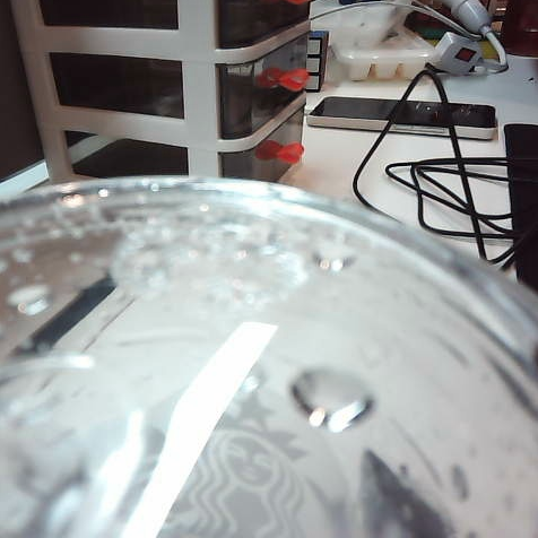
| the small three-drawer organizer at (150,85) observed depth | 311 mm |
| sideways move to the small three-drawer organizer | 27 mm to the left |
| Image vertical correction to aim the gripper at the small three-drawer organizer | up |
